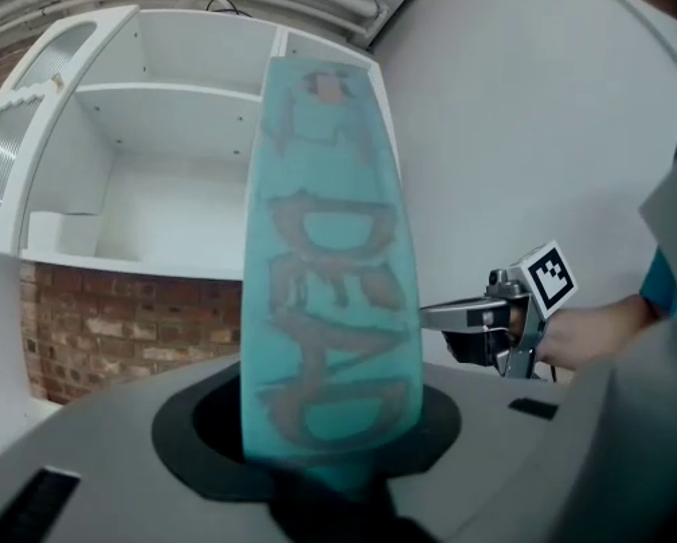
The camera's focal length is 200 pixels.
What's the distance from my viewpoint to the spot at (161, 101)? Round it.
Around 21 cm

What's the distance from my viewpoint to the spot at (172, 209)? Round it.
Around 39 cm

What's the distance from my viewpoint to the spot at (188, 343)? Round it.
Around 46 cm

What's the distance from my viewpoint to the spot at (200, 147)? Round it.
Around 36 cm

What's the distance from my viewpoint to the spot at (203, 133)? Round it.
Around 32 cm

